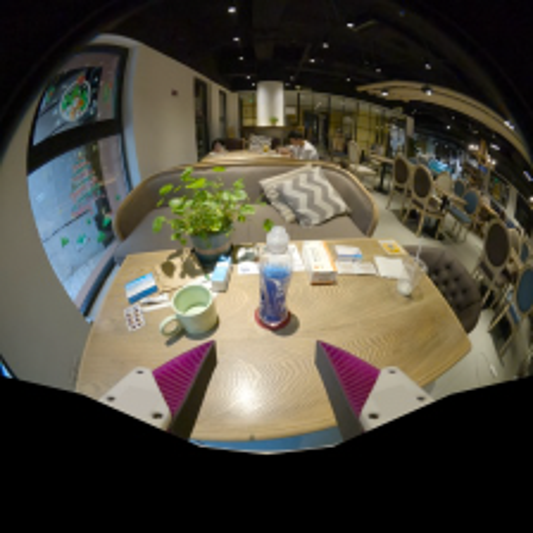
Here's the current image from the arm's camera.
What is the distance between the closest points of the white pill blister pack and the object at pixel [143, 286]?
1.5 cm

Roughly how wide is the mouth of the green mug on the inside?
9.2 cm

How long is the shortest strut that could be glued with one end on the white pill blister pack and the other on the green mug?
5.4 cm

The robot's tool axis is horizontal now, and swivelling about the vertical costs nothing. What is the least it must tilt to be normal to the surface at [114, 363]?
90°

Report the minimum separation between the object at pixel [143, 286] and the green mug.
12.0 cm

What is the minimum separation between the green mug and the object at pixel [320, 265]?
27.6 cm

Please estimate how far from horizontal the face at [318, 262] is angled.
0°

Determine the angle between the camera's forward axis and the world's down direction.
50°

